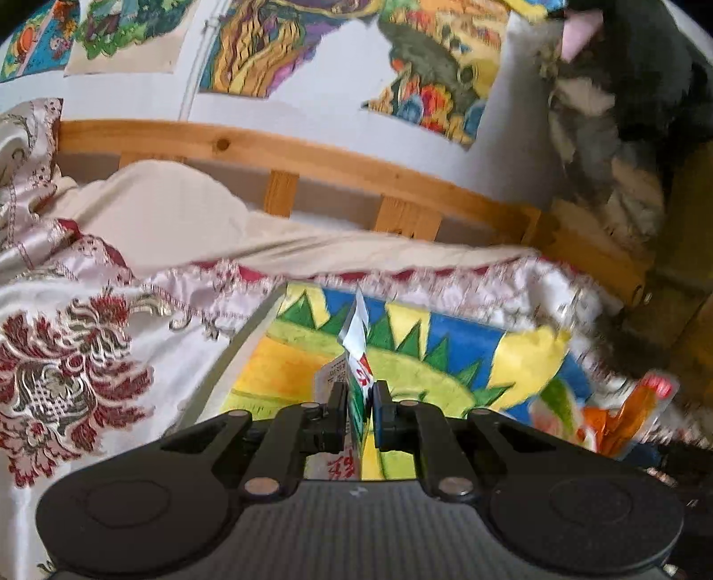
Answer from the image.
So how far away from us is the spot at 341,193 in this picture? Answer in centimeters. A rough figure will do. Roughly 51 centimeters from the viewpoint.
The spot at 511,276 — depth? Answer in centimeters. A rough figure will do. It's roughly 48 centimeters from the lens.
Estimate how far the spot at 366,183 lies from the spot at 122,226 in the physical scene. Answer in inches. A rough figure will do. 15 inches or so.
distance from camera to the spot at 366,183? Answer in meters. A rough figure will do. 0.51 meters or so.
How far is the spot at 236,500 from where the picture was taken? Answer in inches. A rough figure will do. Somewhere near 2 inches.
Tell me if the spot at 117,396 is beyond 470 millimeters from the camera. No.
